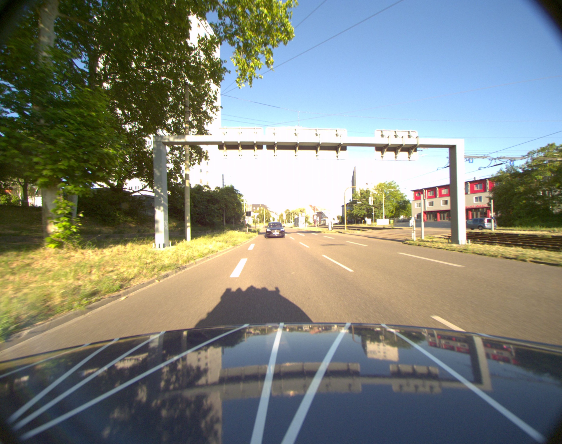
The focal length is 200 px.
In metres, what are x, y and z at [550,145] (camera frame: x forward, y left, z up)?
(34.42, -46.84, 13.77)

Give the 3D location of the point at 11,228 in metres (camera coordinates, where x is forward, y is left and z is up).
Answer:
(11.20, 15.37, -0.26)

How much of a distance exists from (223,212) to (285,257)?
2816 cm

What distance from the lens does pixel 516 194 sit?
3203cm

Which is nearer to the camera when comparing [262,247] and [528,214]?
[262,247]

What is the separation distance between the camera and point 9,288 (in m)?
4.61

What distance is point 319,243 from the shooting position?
1415cm

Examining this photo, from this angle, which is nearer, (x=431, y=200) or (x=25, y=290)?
(x=25, y=290)

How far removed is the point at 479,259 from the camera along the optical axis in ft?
27.0

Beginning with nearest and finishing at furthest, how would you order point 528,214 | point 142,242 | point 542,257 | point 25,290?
1. point 25,290
2. point 542,257
3. point 142,242
4. point 528,214

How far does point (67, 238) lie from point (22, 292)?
2904 mm

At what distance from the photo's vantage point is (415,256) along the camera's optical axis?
28.4 feet

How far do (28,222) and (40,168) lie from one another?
9.96 meters

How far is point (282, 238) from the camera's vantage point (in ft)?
61.6

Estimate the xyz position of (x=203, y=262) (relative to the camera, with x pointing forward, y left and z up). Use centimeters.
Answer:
(831, 330, -162)

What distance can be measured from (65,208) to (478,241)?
21389 millimetres

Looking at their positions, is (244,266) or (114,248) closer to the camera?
(244,266)

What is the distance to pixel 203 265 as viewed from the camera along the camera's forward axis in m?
8.14

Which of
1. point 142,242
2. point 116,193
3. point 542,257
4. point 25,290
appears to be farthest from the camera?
point 116,193

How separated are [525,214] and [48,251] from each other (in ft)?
164

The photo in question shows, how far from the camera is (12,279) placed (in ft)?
16.1

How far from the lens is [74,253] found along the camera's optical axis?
23.3 feet

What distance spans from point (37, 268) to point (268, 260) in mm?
7214
